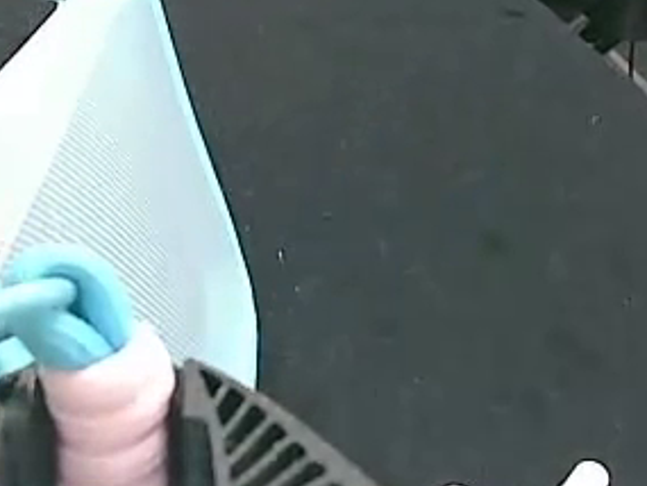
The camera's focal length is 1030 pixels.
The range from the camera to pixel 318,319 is 35.5 centimetres.
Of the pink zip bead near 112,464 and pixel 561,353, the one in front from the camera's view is the pink zip bead near 112,464.
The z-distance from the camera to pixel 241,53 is 39.3 centimetres.
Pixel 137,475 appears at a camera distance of 12.8 centimetres.
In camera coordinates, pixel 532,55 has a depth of 44.8 centimetres.
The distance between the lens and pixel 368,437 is 34.3 centimetres.
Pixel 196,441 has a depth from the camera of 12.0 centimetres.
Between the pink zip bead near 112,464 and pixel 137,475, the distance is 0.4 centimetres.
